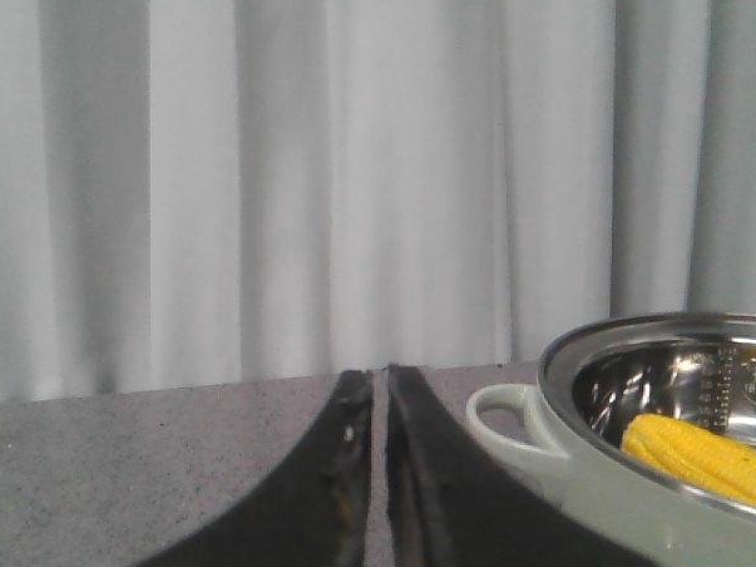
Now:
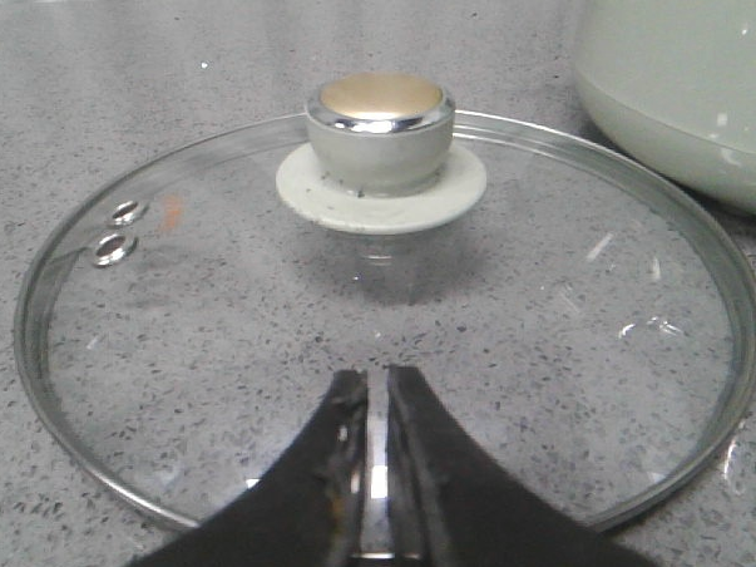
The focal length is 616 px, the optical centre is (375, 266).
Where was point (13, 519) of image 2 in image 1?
out of view
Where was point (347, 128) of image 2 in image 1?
out of view
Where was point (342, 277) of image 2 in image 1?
out of view
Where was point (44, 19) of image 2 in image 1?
[35, 433]
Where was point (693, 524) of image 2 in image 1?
out of view
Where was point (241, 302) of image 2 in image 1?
out of view
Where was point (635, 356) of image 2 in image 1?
out of view
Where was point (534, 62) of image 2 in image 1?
hidden
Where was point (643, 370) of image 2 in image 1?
out of view
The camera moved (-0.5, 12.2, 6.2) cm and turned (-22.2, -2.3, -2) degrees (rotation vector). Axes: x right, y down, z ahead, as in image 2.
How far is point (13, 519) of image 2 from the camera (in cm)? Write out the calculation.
Match in image 1: out of view, so can't triangulate
Depth ≈ 14.5 cm
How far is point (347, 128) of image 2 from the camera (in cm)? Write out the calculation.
Match in image 1: out of view, so can't triangulate
Depth ≈ 17.8 cm
